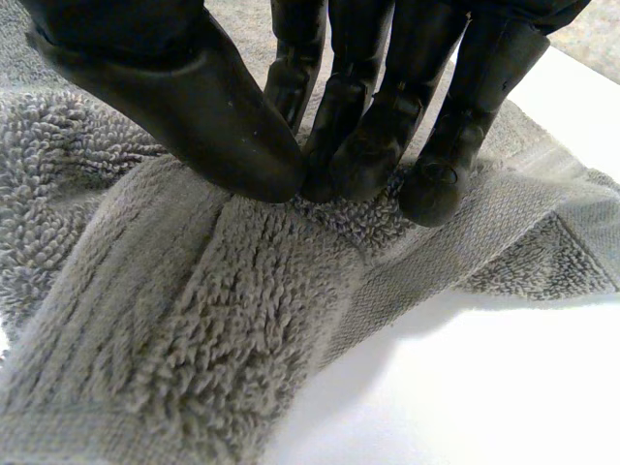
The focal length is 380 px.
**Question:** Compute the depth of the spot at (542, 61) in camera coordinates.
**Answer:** 47.8 cm

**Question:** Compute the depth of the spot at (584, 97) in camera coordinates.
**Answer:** 43.8 cm

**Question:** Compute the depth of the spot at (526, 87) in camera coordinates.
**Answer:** 40.7 cm

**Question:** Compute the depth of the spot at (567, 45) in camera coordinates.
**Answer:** 53.2 cm

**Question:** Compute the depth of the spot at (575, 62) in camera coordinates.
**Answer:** 50.5 cm

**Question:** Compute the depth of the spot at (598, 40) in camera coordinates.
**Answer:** 51.0 cm

